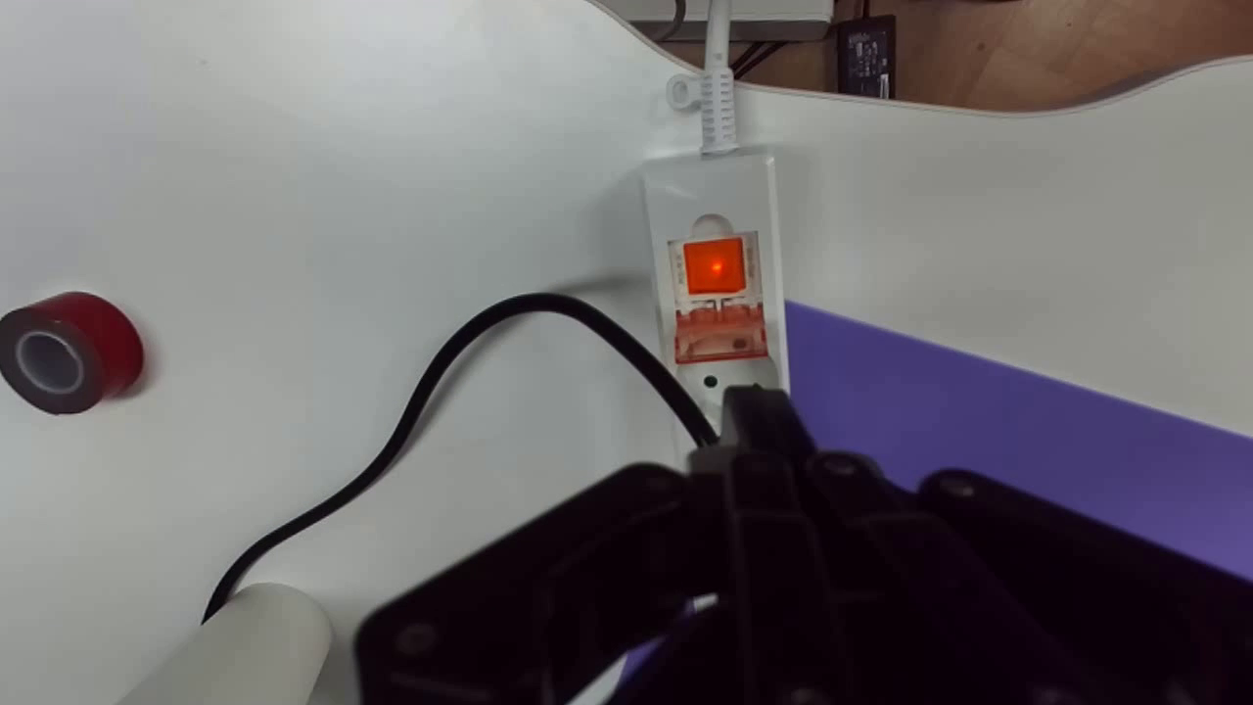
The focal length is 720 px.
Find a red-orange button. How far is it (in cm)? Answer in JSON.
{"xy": [716, 256], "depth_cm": 26.1}
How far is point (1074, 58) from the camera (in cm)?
92.0
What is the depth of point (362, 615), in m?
0.394
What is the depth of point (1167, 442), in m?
0.319
